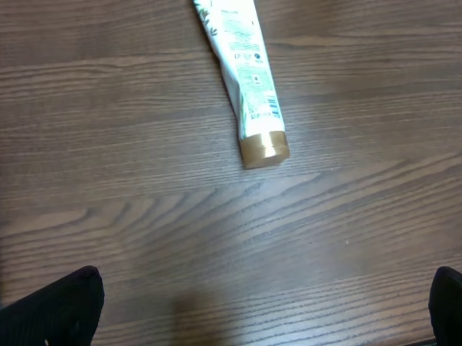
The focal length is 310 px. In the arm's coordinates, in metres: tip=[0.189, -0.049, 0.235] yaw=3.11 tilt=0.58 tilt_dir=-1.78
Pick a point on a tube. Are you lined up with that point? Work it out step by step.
Tube: at (228, 15)
Where the gripper would land: (232, 230)
Gap right in the picture ≈ -0.012 m
Gap up in the picture ≈ 0.228 m
Picture right, in the arm's axes = (cos(yaw), sin(yaw)) = (cos(3.11), sin(3.11)) = (-1.000, 0.032)
Picture up, in the arm's axes = (-sin(yaw), cos(yaw)) = (-0.032, -1.000)
Move = gap right × picture right + gap up × picture up = -0.012 × (-1.000, 0.032) + 0.228 × (-0.032, -1.000) = (0.005, -0.228) m
Goal = tip + move = (0.189, -0.049) + (0.005, -0.228) = (0.194, -0.277) m
Length of the move = √(0.005² + (-0.228)²) = 0.228 m
Lined up (within 0.02 m)? 0.228 ≥ 0.02, so no
